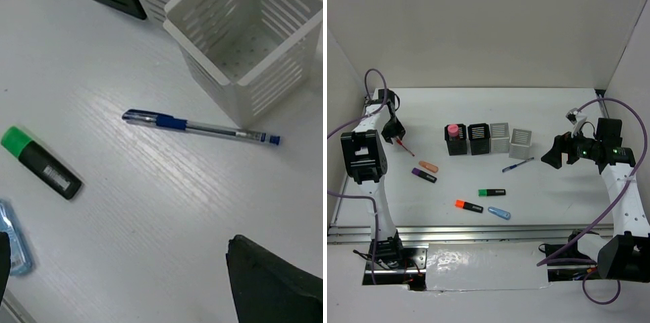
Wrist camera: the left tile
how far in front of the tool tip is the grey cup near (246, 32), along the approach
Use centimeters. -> 26 centimeters
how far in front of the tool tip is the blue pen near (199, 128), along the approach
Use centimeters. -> 20 centimeters
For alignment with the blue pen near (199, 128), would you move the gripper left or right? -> right
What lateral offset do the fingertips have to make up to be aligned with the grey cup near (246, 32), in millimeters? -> right: 110 millimeters
